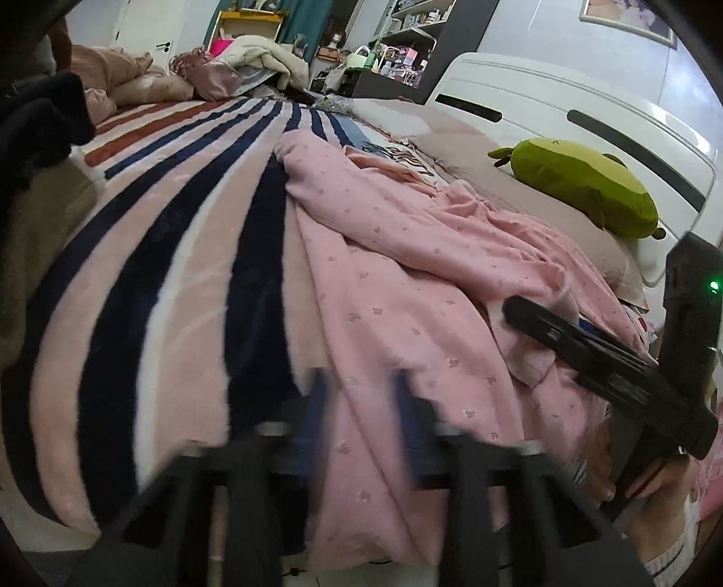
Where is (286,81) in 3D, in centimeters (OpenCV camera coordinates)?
(-48.7, -148.3, 133.9)

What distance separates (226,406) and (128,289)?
9.2 centimetres

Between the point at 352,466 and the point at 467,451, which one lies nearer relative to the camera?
the point at 467,451

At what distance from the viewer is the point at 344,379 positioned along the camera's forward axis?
4.69 inches

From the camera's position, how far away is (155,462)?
0.236 feet

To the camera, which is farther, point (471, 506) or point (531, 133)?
point (531, 133)

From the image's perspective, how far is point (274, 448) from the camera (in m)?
0.073

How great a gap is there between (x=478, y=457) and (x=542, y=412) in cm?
11.0

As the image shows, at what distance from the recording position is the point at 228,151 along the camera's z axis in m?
0.318

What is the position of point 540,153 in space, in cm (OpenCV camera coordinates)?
(36.8, -31.0, 41.5)

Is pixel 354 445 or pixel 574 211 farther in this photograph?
pixel 574 211

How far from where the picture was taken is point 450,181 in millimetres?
514

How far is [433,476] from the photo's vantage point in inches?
2.62

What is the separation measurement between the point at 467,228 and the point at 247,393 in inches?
11.38

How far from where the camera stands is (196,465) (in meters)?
0.061

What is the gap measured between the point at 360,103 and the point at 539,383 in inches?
50.44

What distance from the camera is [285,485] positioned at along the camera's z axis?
67 mm

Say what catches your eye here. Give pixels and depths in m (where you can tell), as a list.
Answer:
- pink garment (398,280): 0.179 m
- beige pillow (520,194): 0.386 m
- white headboard (565,100)
- green plush toy (588,185)
